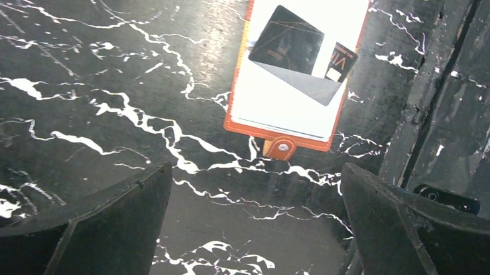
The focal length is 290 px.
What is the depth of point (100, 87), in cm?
26.2
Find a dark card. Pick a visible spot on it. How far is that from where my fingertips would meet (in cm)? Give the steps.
Where the fingertips would meet: at (254, 170), depth ≈ 14.9 cm
Dark card: at (286, 47), depth ≈ 25.1 cm
Ahead = object depth − fingertip depth = 25.1 − 14.9 = 10.2 cm
Right of the fingertips ≈ 2.6 cm
Down from the fingertips ≈ -9.5 cm
Total distance = √(ahead² + right² + down²) = √(10.2² + 2.6² + (-9.5)²) = 14.2 cm
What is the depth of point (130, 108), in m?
0.267
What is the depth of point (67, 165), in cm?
27.3
